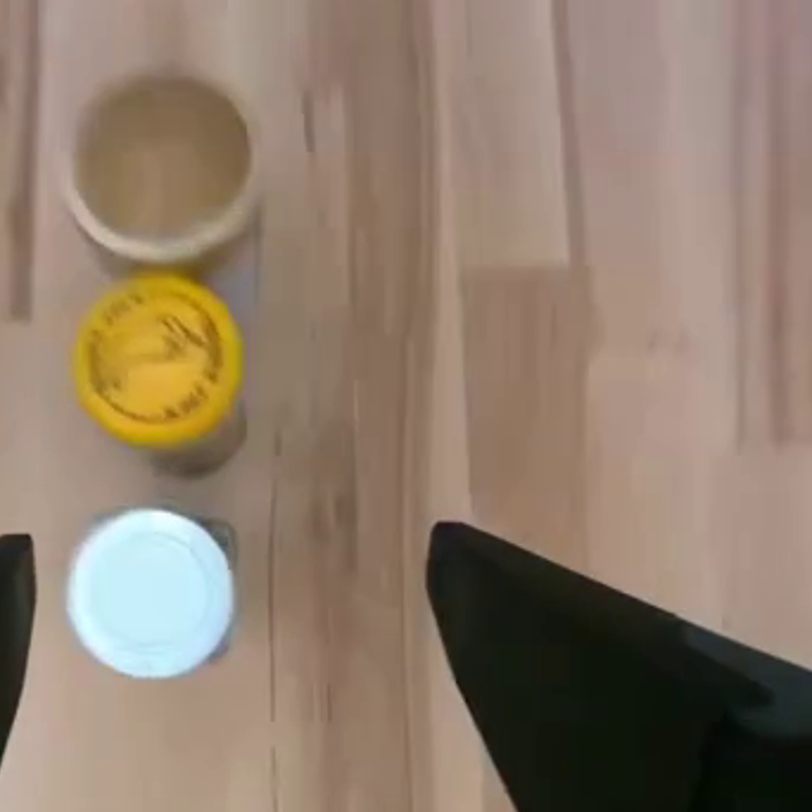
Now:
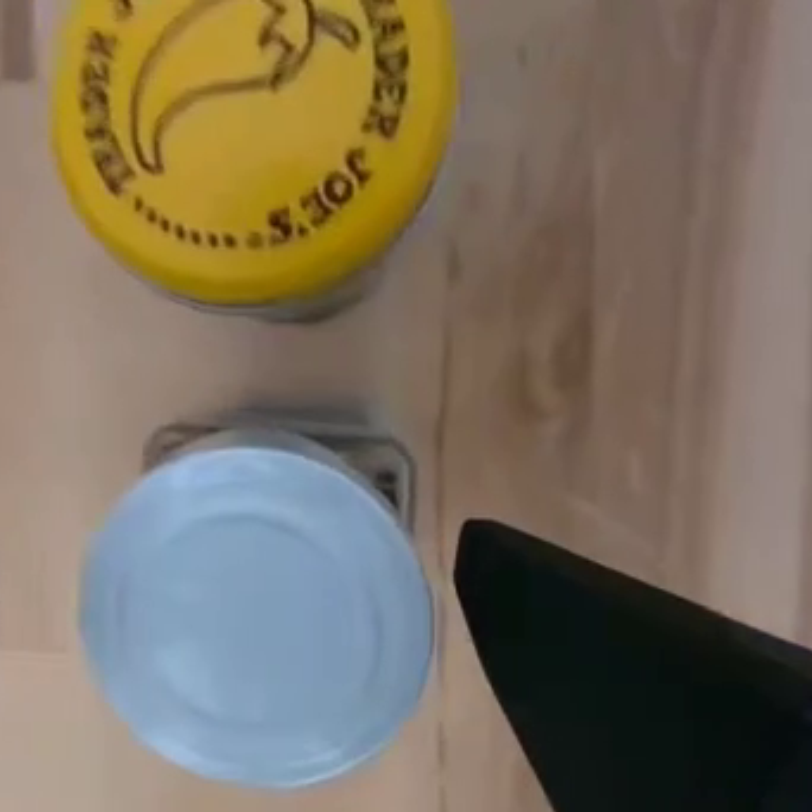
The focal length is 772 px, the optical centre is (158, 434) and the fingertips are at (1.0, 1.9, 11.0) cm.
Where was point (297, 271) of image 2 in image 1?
[176, 433]
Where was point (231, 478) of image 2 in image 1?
[147, 523]
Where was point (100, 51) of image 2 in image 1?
[96, 337]
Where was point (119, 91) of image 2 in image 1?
[104, 354]
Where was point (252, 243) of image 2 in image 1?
[157, 420]
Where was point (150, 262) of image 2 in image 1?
[111, 425]
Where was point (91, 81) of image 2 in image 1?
[91, 348]
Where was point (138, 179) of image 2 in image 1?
[109, 390]
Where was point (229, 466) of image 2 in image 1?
[146, 518]
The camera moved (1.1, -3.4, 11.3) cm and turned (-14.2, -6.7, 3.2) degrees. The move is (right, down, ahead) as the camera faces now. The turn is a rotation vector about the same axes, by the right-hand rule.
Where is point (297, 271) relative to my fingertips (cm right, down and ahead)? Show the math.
In image 1: (176, 433)
Lens distortion: small
Corrected for the turn = (176, 433) rotated by (14.2, 6.7, -3.2) degrees = (264, 233)
Shift in y = 233 − 271 = -38 px
Pixels from centre = 233 − 434 = -201 px
Depth = (focal length × move down − pixels from centre × move ahead) / shift = (772 × (-3.4) − (-201) × 11.3) / (-38) = (-2624.8 − (-2271.3)) / (-38) = -353.5 / (-38) = 9.3 cm
Right of the camera = (x − centre x) × depth / focal length = (297 − 158) × 9.3 / 772 = 1.7 cm
Down from the camera = (y − centre y) × depth / focal length = (271 − 434) × 9.3 / 772 = -2.0 cm
From the fingertips = (right, down, depth) − fingertips = (1.7, -2.0, 9.3) − (1.0, 1.9, 11.0) = (0.7, -3.9, -1.7) cm
Between the fingers? no
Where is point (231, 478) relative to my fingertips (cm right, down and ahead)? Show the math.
In image 1: (147, 523)
Lens distortion: small
Corrected for the turn = (147, 523) rotated by (14.2, 6.7, -3.2) degrees = (238, 328)
Shift in y = 328 − 478 = -150 px
Pixels from centre = 328 − 434 = -106 px
Depth = (focal length × move down − pixels from centre × move ahead) / shift = (772 × (-3.4) − (-106) × 11.3) / (-150) = (-2624.8 − (-1197.8)) / (-150) = -1427 / (-150) = 9.5 cm
Right of the camera = (x − centre x) × depth / focal length = (231 − 158) × 9.5 / 772 = 0.9 cm
Down from the camera = (y − centre y) × depth / focal length = (478 − 434) × 9.5 / 772 = 0.5 cm
From the fingertips = (right, down, depth) − fingertips = (0.9, 0.5, 9.5) − (1.0, 1.9, 11.0) = (-0.1, -1.4, -1.5) cm
Between the fingers? maybe
